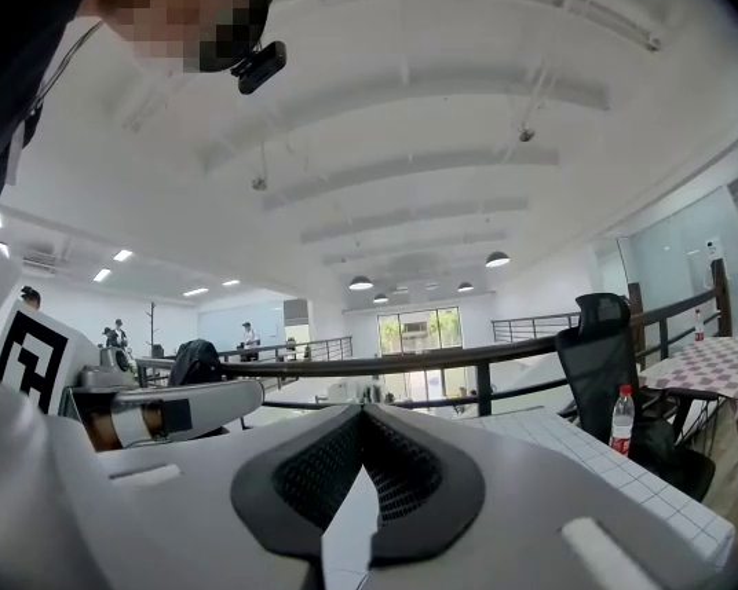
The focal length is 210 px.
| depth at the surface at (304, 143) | 91.1in. |
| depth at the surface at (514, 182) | 120.5in. |
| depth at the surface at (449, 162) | 108.4in. |
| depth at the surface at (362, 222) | 166.7in. |
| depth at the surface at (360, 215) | 160.9in. |
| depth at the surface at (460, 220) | 163.6in. |
